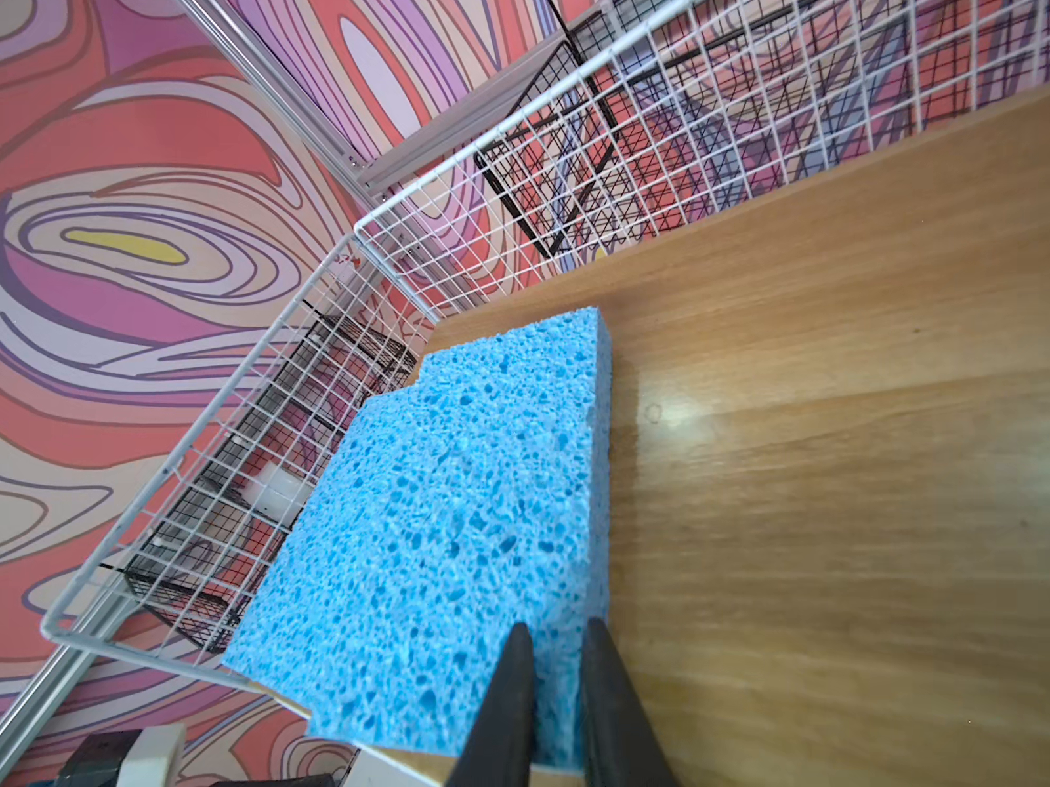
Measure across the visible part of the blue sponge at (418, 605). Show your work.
Physical span ≈ 12.8 cm
Endpoints: (402, 748), (449, 349)
Apparent span = √((449 - 402)² + (748 - 349)²) = 402 px
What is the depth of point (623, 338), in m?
0.166
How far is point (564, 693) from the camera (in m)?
0.085
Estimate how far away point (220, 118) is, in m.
0.555
